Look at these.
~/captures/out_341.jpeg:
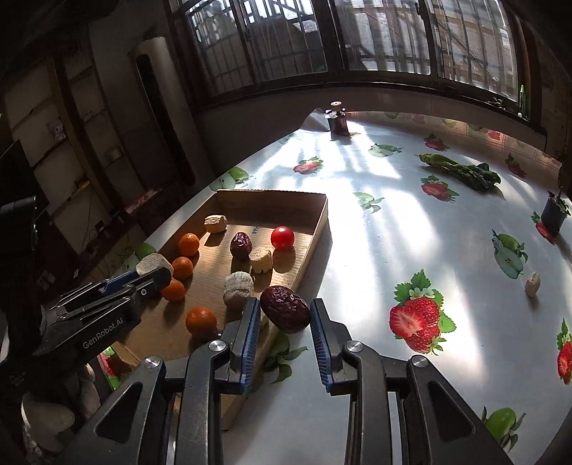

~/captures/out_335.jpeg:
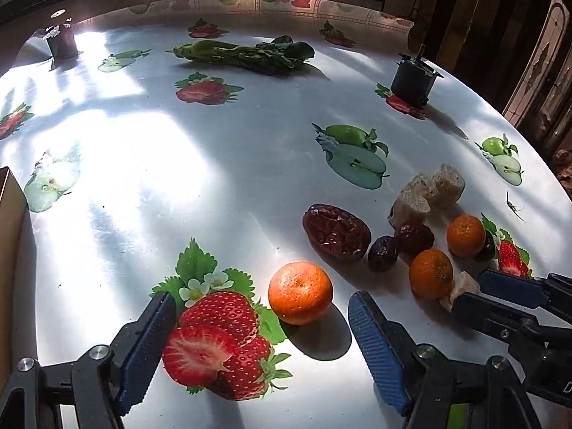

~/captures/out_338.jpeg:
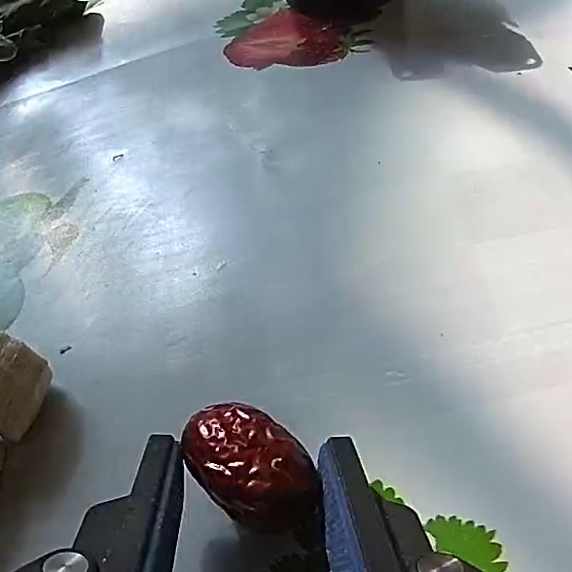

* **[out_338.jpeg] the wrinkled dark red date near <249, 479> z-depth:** 11 centimeters
